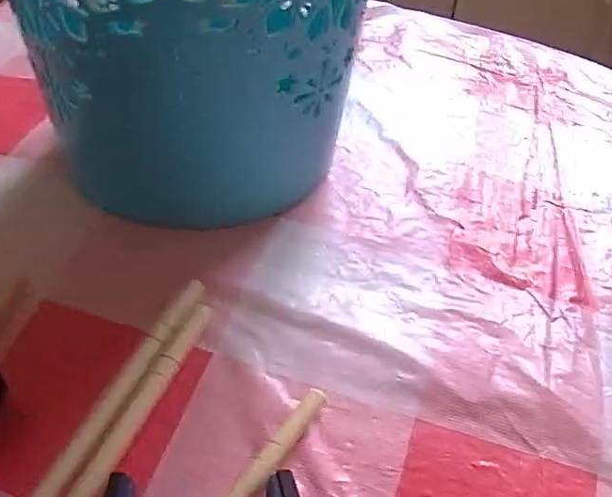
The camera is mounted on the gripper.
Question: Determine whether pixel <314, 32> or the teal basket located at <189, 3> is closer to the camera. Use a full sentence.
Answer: Of pixel <314, 32> and the teal basket located at <189, 3>, the lower depth value goes to the teal basket located at <189, 3>.

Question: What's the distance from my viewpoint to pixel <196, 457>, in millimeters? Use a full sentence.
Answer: Looking through the camera, pixel <196, 457> is about 129 millimeters away.

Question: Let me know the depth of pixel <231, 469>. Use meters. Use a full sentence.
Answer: Seen from the camera, pixel <231, 469> lies at a depth of 0.128 meters.

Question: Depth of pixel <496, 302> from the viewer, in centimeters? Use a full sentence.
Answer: The camera is separated from pixel <496, 302> by 17.2 centimeters.

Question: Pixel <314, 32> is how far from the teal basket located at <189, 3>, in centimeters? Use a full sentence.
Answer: As the crow flies, the teal basket located at <189, 3> to pixel <314, 32> is 3.6 centimeters.

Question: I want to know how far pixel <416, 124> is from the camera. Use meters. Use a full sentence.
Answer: Measured from the camera, pixel <416, 124> is 0.235 meters away.

